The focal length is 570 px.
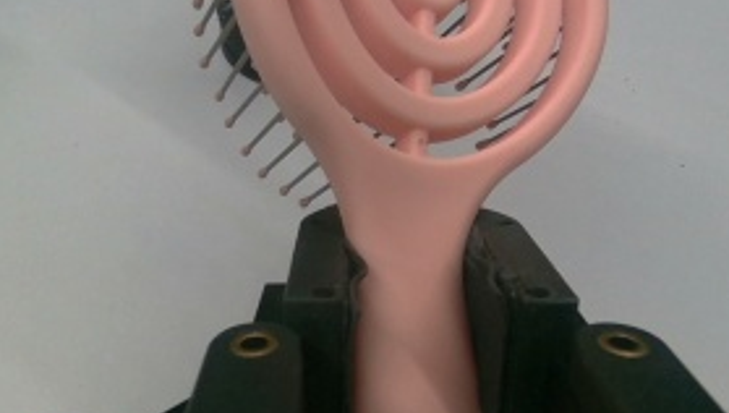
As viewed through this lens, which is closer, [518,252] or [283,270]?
[518,252]

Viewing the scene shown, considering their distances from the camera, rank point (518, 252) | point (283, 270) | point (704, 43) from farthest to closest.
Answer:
point (704, 43)
point (283, 270)
point (518, 252)

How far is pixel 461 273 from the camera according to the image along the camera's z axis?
0.299 ft

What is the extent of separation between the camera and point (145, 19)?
284mm

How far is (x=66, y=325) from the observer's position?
0.176 meters

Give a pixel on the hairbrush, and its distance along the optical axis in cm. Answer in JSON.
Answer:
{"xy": [421, 22], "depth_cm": 9.8}

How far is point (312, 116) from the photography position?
0.088 meters

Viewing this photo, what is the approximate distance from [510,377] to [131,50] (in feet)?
0.824

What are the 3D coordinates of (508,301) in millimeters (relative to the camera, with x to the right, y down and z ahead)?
(19, 13, 74)

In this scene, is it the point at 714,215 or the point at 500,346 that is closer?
the point at 500,346

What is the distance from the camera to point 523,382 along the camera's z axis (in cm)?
7.4

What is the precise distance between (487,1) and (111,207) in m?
0.161

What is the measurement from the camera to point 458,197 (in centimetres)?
9.2

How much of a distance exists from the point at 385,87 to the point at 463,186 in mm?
20

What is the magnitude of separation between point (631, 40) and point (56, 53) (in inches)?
10.69

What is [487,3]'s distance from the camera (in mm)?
98

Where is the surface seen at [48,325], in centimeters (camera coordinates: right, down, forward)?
(-9.9, 3.7, 17.6)

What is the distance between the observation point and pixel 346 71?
9.0cm
